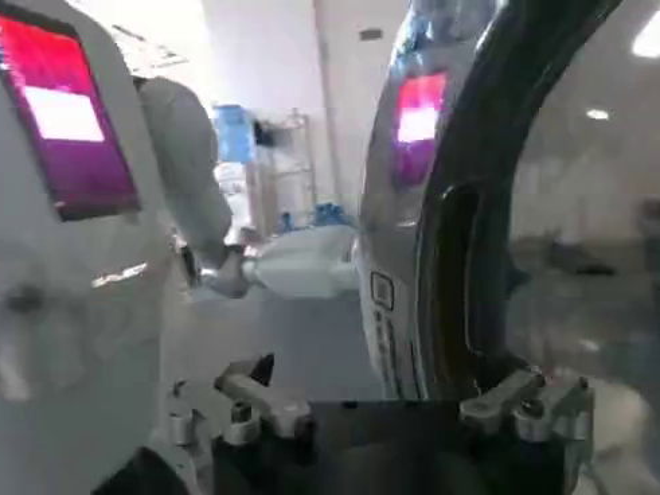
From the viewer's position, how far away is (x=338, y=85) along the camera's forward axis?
2.821 meters

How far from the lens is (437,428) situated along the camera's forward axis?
5.11 inches

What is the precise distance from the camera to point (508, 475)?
11.6 cm

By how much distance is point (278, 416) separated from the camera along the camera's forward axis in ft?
0.428

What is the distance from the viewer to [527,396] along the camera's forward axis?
13.6 cm

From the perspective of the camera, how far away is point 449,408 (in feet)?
0.453

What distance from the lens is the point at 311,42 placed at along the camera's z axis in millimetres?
2792

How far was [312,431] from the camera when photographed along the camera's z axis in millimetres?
134

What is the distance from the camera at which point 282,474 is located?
0.393 feet
